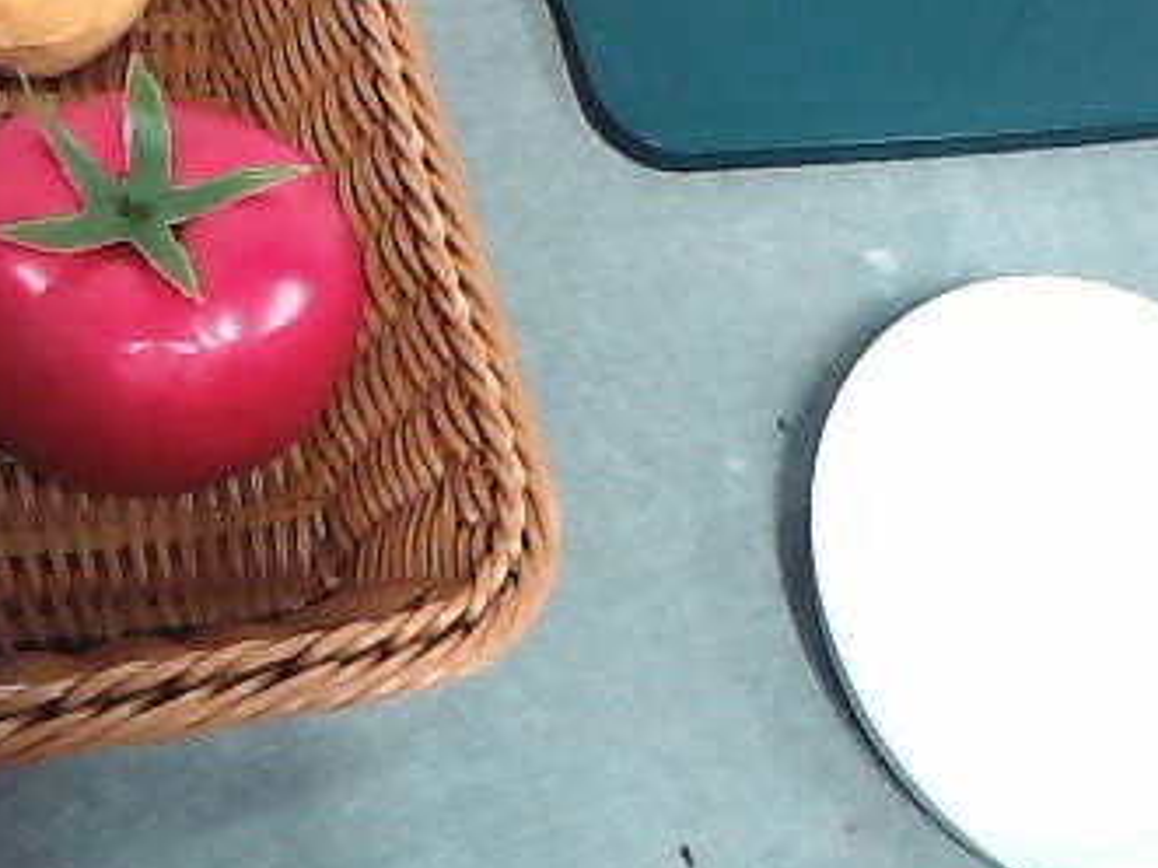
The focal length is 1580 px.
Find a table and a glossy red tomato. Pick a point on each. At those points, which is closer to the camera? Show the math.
Table: pixel (620, 729), depth ≈ 37.7 cm
Glossy red tomato: pixel (145, 313), depth ≈ 29.1 cm
Comparison: 29.1 < 37.7
Closer to the camera: glossy red tomato
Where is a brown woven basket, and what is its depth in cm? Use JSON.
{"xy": [432, 463], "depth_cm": 33.6}
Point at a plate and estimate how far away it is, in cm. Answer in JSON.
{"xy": [1114, 596], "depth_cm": 44.2}
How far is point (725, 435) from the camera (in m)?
0.422
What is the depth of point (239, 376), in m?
0.299
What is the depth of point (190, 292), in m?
0.292
